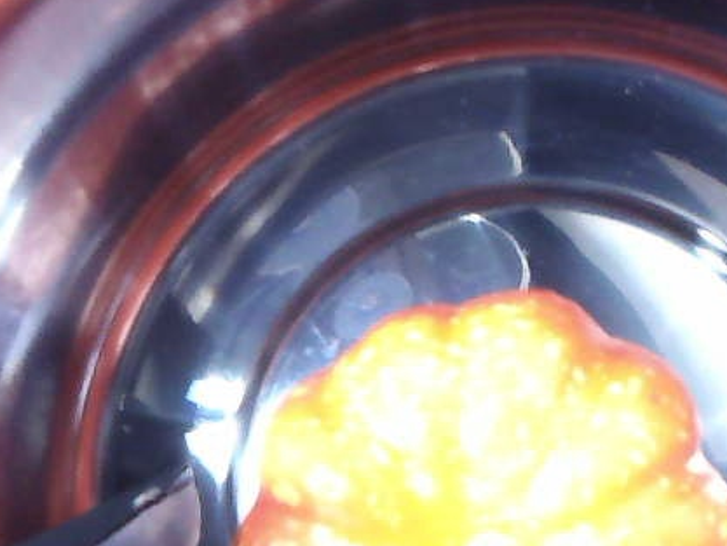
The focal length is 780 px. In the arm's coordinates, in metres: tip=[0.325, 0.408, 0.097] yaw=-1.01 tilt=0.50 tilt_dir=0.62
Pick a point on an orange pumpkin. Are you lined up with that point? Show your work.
Orange pumpkin: at (476, 409)
Spot straight below the gripper: (473, 488)
Offset right in the picture ≈ 0.001 m
Offset up in the picture ≈ 0.013 m
Picture right, in the arm's axes = (cos(yaw), sin(yaw)) = (cos(-1.01), sin(-1.01)) = (0.532, -0.847)
Picture up, in the arm's axes = (-sin(yaw), cos(yaw)) = (0.847, 0.532)
Move = offset right × picture right + offset up × picture up = 0.001 × (0.532, -0.847) + 0.013 × (0.847, 0.532) = (0.012, 0.006) m
New position = tip + move = (0.325, 0.408) + (0.012, 0.006) = (0.337, 0.414) m
Distance to move = √(0.012² + 0.006²) = 0.013 m
Lined up (within 0.02 m)? 0.013 < 0.02, so yes
